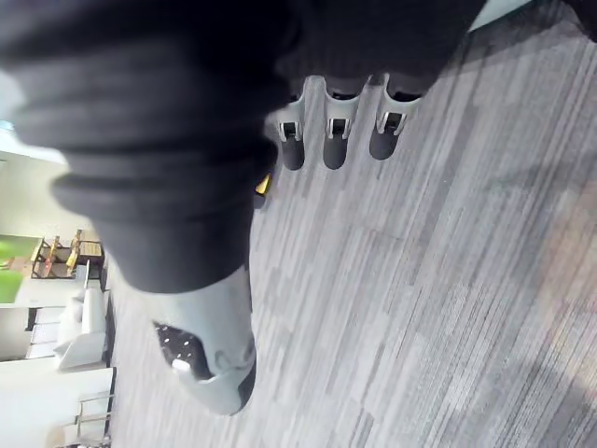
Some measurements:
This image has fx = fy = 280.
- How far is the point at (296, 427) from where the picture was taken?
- 0.952 m or so.
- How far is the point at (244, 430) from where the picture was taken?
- 1.199 m or so.
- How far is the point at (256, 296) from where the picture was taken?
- 1.264 m or so.
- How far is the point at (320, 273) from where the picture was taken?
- 0.958 m or so.
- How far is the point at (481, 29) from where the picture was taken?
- 0.628 m or so.
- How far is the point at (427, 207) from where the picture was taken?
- 0.684 m or so.
